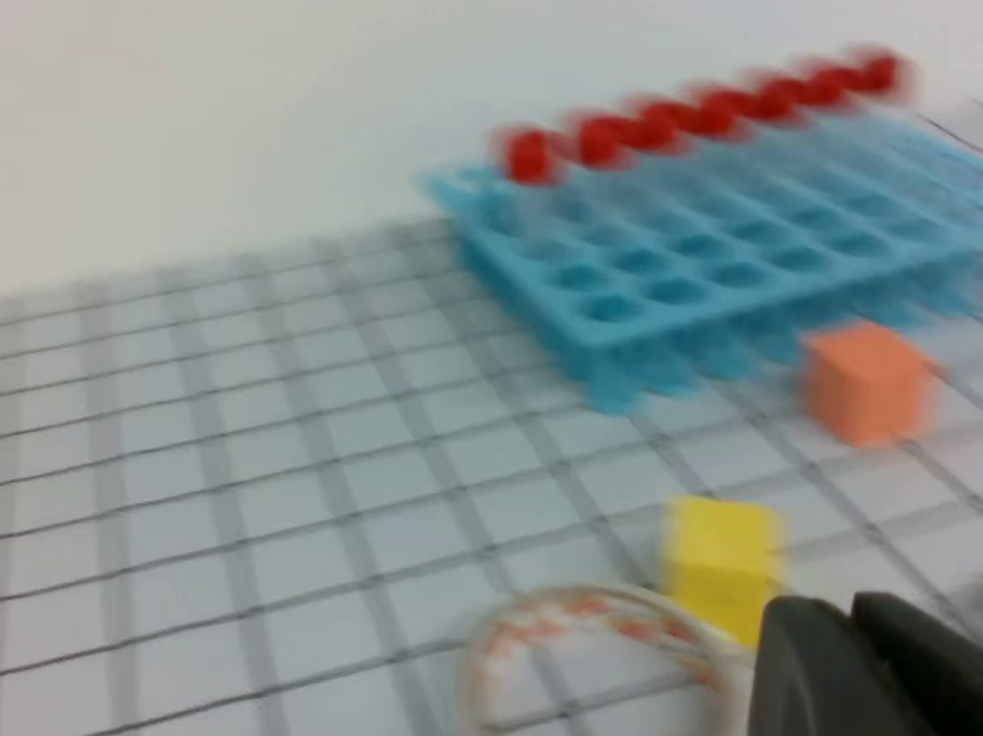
Reading across the image the way English is read, which one comes later, the orange cube at (868, 376) or the tape roll at (618, 611)? the orange cube
Scanning this photo from bottom to top, which of the yellow cube at (723, 546) or the orange cube at (868, 376) do you reach last? the orange cube
Which is horizontally closer to the image's left edge, the tape roll at (618, 611) or the orange cube at (868, 376)? the tape roll
Assuming grippers parked at each side edge of the image and the closer one picks things up, will the right gripper pick up the yellow cube at (723, 546)? yes
